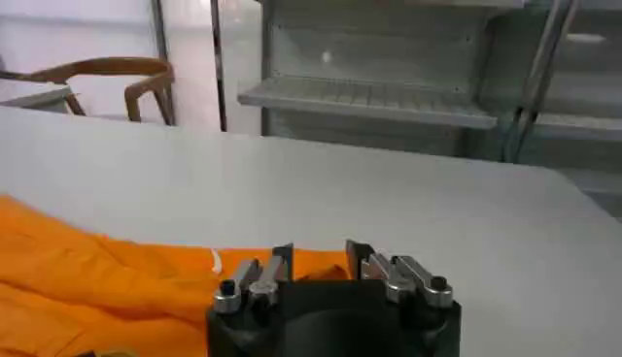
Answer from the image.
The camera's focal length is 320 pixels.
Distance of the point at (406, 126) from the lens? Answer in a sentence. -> The depth is 1.43 metres.
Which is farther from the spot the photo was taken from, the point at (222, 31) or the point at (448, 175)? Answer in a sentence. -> The point at (222, 31) is more distant.
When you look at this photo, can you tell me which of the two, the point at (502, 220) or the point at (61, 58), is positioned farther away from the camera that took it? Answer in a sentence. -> I think the point at (61, 58).
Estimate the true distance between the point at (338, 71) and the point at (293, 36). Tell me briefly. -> Somewhere around 0.25 metres.
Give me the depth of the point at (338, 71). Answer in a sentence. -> It's 1.43 metres away.
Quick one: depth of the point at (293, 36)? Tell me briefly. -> Somewhere near 1.40 metres.
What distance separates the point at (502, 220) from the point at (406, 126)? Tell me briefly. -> About 1.09 metres, straight-line.
